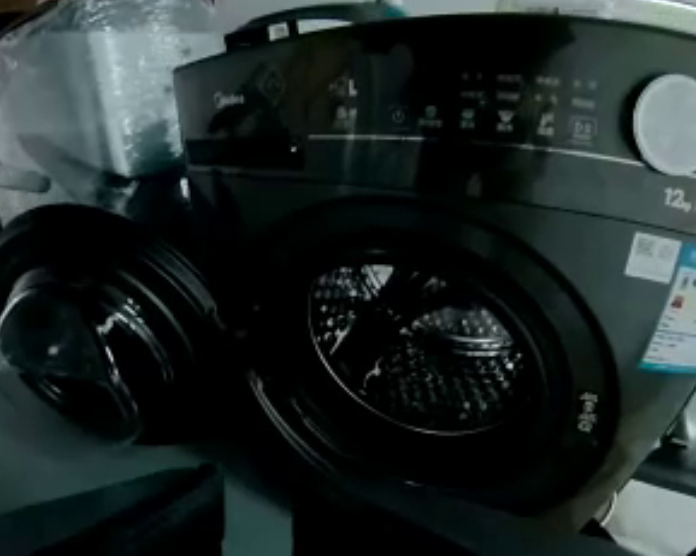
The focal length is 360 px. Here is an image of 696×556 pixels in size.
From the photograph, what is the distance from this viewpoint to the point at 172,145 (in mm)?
695

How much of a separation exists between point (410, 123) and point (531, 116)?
0.09 m

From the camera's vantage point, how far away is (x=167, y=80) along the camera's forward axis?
2.129ft

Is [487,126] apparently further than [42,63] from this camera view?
No

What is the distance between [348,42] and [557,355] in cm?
33.0

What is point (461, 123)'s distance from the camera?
27.1 cm

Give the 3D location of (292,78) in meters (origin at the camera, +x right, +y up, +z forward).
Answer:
(-0.044, 0.185, 0.310)

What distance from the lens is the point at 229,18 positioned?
64.16 inches

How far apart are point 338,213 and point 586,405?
0.31m

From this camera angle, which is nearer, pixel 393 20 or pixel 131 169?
pixel 393 20

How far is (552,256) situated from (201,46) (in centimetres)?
84.1

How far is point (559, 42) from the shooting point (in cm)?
22.0

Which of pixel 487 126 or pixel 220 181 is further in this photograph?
pixel 220 181

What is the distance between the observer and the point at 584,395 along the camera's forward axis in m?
0.33

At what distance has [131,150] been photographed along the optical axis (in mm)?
624

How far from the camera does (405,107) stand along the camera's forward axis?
11.08 inches

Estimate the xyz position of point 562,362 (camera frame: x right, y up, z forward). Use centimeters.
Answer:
(20.4, -7.6, 32.9)

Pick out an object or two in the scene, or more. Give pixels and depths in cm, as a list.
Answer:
- black front-loading washing machine (514,150): 26.4 cm
